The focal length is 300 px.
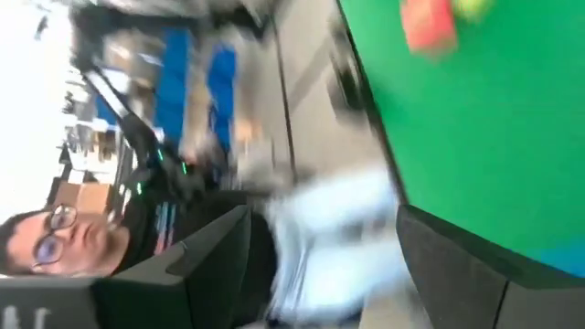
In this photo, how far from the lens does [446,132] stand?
0.825ft

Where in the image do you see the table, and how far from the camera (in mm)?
(484, 137), 221 mm

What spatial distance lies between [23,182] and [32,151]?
17.1 centimetres

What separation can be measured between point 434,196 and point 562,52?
5.10 inches

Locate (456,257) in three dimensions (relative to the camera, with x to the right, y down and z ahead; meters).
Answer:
(0.040, 0.022, 0.072)

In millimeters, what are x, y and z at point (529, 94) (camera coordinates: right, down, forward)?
(158, -48, 196)

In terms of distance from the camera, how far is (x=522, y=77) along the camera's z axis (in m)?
0.201

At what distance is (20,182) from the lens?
61.26 inches

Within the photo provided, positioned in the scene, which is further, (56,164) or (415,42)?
(56,164)

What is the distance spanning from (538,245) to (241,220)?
0.197 m

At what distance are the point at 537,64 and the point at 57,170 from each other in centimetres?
202.0

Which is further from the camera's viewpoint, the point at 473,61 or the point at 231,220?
the point at 473,61

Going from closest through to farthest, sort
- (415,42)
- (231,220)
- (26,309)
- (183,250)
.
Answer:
(26,309), (183,250), (231,220), (415,42)

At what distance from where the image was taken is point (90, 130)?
1648 mm

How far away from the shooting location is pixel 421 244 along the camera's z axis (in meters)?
0.087

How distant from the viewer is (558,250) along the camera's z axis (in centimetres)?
17.5

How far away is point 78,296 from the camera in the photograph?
0.035m

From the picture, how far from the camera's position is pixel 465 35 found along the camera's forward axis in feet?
0.792
